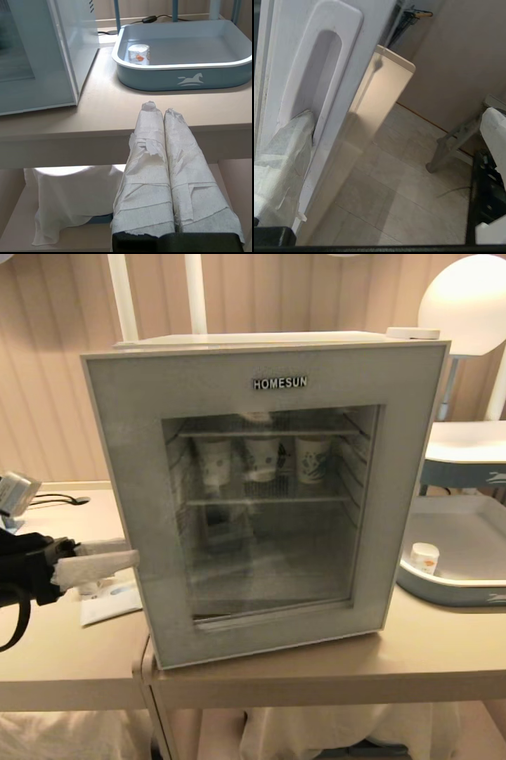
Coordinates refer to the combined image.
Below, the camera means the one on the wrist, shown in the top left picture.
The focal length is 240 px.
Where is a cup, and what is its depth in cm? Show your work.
Position in the image: (139, 54)
Endpoints: (128, 54), (149, 54)
Apparent size = 149 - 128 = 21 px
Physical size: about 5.0 cm
Distance from the camera = focal length * physical size / apparent size = 240 * 5.0 / 21 = 57.1 cm
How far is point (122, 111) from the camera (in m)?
0.49
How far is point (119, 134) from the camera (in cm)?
44.9
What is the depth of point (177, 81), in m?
0.53
